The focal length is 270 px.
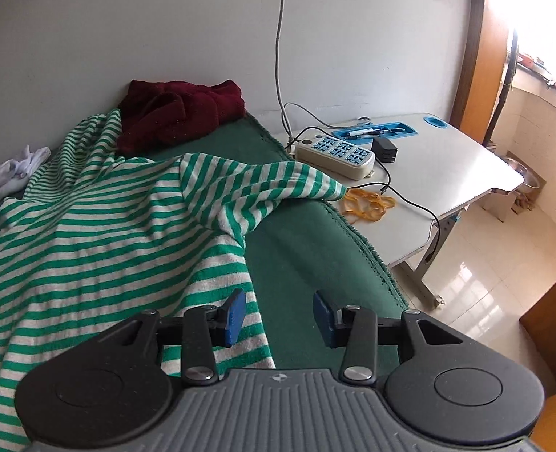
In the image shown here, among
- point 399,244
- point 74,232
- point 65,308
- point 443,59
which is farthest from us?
point 443,59

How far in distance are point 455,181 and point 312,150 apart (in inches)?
13.73

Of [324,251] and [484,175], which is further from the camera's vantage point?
[484,175]

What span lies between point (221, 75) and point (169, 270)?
1.639 ft

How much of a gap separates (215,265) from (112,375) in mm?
162

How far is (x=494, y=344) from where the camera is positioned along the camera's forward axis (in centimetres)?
82.6

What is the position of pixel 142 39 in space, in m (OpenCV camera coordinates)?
(-0.287, -0.393, 0.415)

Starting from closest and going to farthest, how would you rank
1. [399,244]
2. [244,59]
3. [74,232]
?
[74,232], [399,244], [244,59]

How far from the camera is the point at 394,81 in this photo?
0.704 metres

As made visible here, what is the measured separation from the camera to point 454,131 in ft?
2.475

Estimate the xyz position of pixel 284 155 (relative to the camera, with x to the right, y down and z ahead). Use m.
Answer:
(0.009, -0.098, 0.366)

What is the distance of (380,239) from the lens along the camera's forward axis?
0.399 m

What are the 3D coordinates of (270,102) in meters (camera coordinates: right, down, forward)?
(-0.020, -0.310, 0.631)

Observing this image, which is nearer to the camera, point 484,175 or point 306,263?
point 306,263

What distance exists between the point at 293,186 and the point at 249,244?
77mm

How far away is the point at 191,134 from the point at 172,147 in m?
0.038

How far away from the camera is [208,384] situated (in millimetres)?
54

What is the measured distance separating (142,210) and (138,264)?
0.075 m

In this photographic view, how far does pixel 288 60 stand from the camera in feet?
1.871

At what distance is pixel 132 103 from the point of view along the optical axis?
458mm

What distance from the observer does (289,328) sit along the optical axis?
7.36 inches

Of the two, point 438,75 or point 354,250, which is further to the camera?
point 438,75

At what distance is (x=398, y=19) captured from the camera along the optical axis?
558 mm
